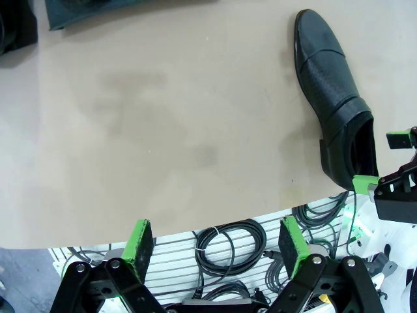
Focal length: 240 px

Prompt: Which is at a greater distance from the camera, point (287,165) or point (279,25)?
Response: point (287,165)

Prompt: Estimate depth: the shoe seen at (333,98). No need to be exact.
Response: around 27 centimetres

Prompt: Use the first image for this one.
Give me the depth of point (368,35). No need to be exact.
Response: around 31 centimetres

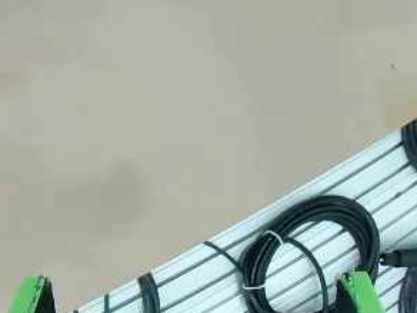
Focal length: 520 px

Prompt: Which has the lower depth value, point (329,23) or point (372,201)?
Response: point (329,23)

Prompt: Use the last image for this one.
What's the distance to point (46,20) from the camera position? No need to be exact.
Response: around 32 centimetres

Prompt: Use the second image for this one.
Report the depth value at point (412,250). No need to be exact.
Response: around 61 centimetres

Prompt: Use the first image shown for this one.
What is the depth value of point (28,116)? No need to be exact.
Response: around 27 centimetres

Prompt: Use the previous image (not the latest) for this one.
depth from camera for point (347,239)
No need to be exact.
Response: around 61 centimetres

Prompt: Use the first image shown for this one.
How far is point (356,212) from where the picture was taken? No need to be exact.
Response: around 59 centimetres

